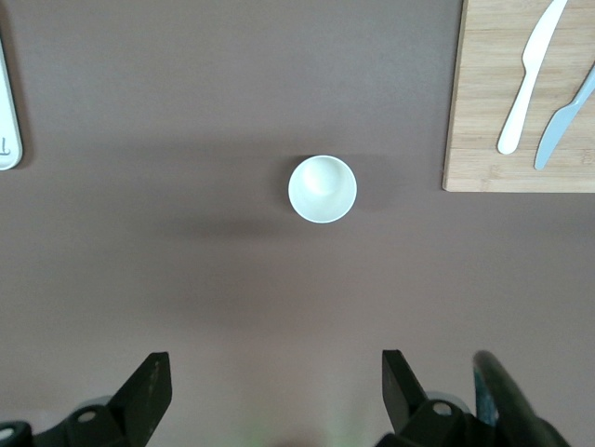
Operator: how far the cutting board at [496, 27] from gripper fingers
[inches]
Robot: Around 17.1 in to the cutting board at [496, 27].
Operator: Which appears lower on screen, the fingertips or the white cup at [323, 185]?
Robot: The fingertips are lower in the photo.
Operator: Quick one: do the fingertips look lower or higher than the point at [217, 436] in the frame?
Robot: The fingertips are higher in the frame.
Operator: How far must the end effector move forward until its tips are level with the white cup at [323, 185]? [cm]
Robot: 31.9 cm in the pointing direction.
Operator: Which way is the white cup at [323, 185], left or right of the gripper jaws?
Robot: Going by the photo, right.
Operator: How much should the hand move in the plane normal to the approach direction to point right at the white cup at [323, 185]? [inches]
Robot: Go 1.8 in to the right and 2.9 in up.
